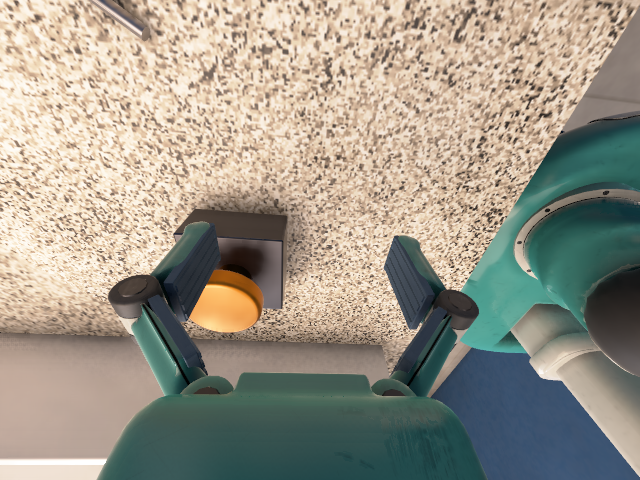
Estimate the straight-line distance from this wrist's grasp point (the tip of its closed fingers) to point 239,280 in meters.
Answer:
0.058

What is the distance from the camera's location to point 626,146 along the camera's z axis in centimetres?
29.4

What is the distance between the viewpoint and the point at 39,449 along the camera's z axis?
8.40 inches

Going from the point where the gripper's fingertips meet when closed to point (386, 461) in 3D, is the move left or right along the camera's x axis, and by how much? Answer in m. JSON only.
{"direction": "right", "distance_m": 0.020}

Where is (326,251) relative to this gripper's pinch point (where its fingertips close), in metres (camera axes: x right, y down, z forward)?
(0.015, 0.008, 0.099)

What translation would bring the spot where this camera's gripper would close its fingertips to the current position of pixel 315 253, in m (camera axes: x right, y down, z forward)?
(0.004, 0.010, 0.100)

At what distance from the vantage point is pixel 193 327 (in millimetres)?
299

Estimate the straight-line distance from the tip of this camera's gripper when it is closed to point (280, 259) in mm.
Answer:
58

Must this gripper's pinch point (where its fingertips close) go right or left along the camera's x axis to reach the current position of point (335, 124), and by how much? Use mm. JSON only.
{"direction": "right", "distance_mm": 19}

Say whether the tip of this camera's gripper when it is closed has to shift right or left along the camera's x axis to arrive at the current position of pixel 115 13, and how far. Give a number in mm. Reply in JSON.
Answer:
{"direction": "left", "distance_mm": 102}

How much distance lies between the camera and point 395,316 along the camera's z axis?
29.7 centimetres

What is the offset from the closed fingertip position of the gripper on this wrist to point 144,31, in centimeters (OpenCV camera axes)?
(-9.1, -12.1, -0.2)

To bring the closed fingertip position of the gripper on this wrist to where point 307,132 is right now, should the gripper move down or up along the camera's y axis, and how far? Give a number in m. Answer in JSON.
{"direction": "up", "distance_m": 0.081}

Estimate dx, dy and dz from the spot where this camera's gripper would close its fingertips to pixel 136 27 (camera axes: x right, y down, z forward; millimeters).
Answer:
(-93, -121, -4)

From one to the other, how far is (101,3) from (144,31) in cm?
2.0

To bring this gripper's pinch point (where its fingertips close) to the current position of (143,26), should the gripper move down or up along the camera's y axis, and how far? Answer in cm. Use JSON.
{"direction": "up", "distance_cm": 12.2}

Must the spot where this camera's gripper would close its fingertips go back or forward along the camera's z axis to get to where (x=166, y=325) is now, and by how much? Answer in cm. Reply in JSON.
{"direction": "back", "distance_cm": 6.1}

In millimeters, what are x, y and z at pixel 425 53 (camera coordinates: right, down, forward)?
(65, -116, 148)
